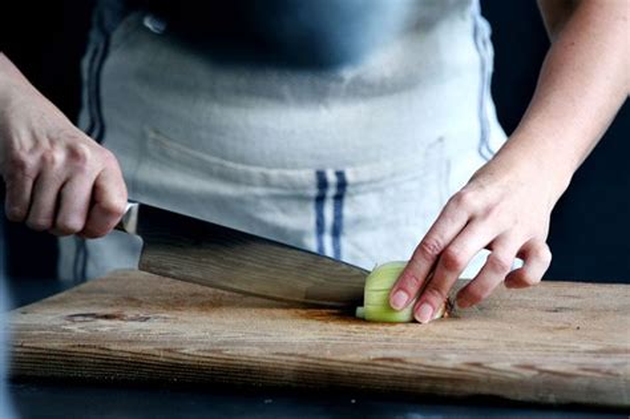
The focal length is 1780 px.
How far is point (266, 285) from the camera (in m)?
1.334
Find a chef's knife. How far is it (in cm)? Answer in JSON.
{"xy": [239, 260], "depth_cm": 133.6}
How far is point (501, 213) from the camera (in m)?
1.293
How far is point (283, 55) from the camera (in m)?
1.511
